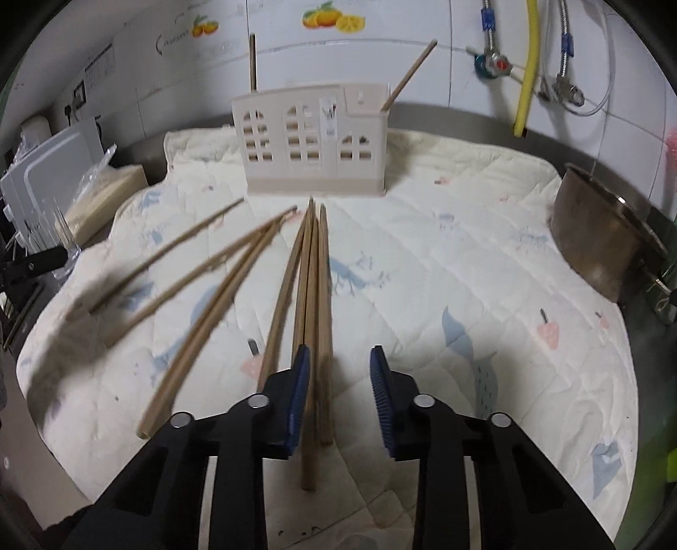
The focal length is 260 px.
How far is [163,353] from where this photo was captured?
0.515ft

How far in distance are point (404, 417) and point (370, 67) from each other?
1.452 ft

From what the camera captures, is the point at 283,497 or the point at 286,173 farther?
the point at 286,173

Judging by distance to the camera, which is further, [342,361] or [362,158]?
[362,158]

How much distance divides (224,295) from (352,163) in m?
0.21

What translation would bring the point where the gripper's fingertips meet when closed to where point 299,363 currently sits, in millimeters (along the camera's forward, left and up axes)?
(-28, 16, 6)

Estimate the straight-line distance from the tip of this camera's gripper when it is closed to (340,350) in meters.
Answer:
0.03

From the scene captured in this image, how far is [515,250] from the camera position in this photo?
0.23m

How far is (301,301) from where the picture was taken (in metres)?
0.18

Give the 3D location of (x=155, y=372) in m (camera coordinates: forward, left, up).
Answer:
(0.145, 0.130, -0.060)

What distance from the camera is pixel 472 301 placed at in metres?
0.18

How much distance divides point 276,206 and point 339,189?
0.08 m

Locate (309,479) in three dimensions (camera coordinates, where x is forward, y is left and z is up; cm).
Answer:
(10.1, 1.4, -9.4)

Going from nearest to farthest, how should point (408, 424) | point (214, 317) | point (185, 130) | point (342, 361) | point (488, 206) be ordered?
point (408, 424) < point (342, 361) < point (214, 317) < point (488, 206) < point (185, 130)

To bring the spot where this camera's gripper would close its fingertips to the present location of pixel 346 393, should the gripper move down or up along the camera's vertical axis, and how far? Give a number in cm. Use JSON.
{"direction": "down", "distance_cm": 2.3}

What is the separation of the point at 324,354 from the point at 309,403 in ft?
0.11

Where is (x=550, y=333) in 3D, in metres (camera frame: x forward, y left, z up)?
(0.150, -0.166, -0.036)

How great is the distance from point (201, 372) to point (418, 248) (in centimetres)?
20.3

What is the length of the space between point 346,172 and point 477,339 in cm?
23.5

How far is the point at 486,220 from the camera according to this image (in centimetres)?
26.7

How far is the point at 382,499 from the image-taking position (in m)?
0.09

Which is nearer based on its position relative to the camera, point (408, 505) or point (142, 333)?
point (408, 505)

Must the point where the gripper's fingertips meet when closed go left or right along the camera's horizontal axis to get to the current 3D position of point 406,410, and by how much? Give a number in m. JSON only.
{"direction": "right", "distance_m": 0.021}

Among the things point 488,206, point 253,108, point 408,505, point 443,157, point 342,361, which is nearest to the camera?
point 408,505

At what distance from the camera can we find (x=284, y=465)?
10.8 cm

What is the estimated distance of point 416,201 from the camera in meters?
0.30

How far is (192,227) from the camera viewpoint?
0.28m
